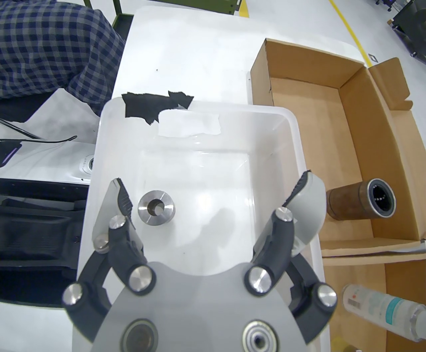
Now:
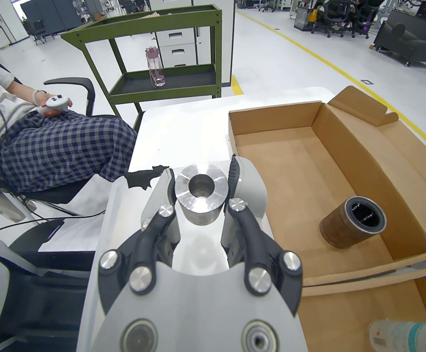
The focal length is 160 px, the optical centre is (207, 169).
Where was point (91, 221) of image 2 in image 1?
[56, 148]
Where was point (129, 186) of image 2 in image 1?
[126, 115]
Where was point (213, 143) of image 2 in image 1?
[229, 79]
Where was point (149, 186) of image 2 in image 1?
[156, 121]
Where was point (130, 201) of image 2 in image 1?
[124, 135]
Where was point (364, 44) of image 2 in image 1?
[384, 16]
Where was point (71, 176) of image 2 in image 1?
[28, 85]
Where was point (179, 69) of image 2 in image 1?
out of view
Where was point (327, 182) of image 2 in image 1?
[340, 155]
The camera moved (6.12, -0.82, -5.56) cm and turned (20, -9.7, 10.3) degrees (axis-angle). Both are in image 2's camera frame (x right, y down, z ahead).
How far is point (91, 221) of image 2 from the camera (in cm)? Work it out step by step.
In image 1: (56, 148)
Lens distortion: too large to triangulate
Estimated depth ≈ 56.1 cm
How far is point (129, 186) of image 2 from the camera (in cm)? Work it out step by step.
In image 1: (126, 115)
Lens distortion: small
Corrected for the turn = (126, 115) rotated by (-20, 9.7, -10.3) degrees = (157, 185)
Disparity in x = 157 - 129 = 28 px
Pixels from centre = 157 - 207 = -50 px
Depth = (focal length · move right - pixels from centre · move ahead) / disparity = (160 · 6.12 - (-50) · (-5.56)) / 28 = (979.2 - 278) / 28 = 701.2 / 28 = 25.0 cm
